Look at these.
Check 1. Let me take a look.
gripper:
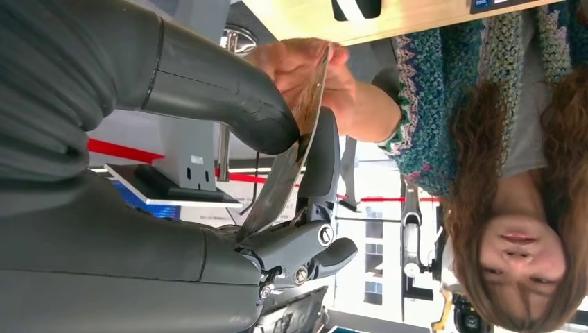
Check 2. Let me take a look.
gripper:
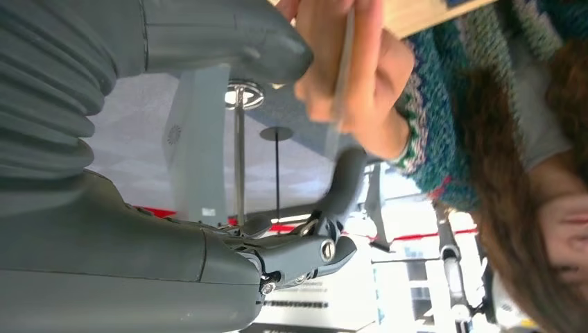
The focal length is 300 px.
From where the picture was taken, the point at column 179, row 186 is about 1.23 meters away.
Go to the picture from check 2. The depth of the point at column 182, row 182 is 1.21 meters.
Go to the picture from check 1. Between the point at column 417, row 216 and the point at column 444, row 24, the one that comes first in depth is the point at column 444, row 24.
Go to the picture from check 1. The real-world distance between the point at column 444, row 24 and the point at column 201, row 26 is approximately 1.16 meters.
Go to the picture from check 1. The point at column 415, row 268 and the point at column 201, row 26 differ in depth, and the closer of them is the point at column 201, row 26.
